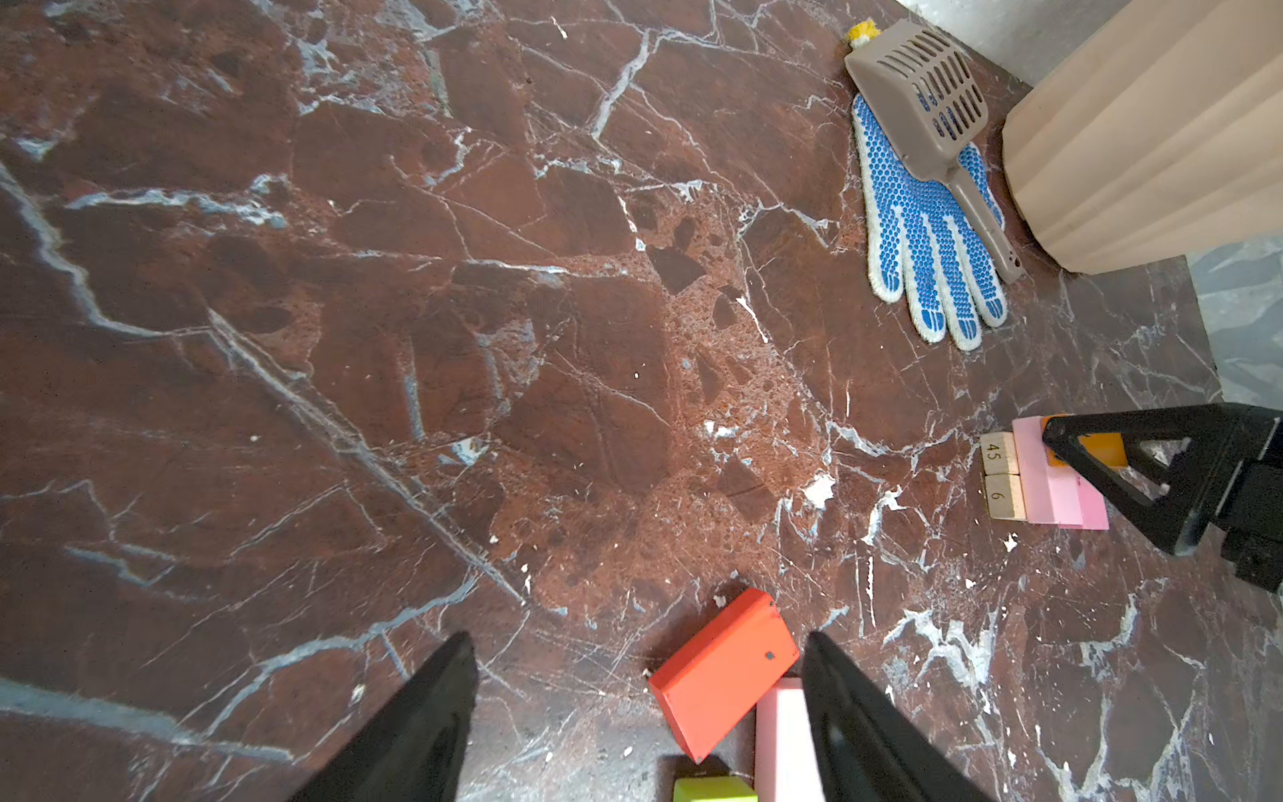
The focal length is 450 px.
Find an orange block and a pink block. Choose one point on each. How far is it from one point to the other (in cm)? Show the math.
Orange block: at (710, 683), depth ≈ 17.6 cm
Pink block: at (786, 772), depth ≈ 18.0 cm
Gap in the image plane ≈ 4.8 cm
Depth gap = 18.0 - 17.6 = 0.4 cm
Total distance = √(gap in the image plane² + depth gap²) = √(4.8² + 0.4²) = 4.8 cm
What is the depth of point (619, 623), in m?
0.181
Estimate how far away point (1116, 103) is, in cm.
29.9
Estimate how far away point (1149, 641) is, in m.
0.326
